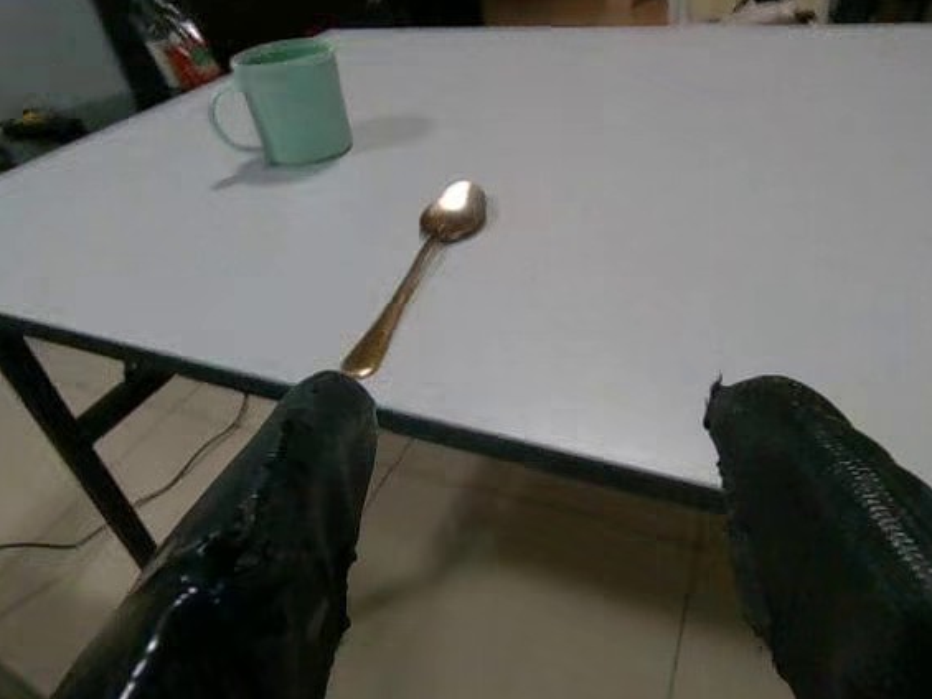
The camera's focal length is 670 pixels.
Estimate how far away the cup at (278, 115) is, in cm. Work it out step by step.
True size ~ 9.8 cm
Endpoints: (264, 45), (288, 163)
Apparent size = sqrt((288 - 264)**2 + (163 - 45)**2) = 120 px
Depth = focal length * true size / apparent size = 670 * 9.8 / 120 = 54.7 cm
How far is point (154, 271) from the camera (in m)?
0.430
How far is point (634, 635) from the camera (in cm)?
86.9
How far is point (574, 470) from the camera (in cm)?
27.1
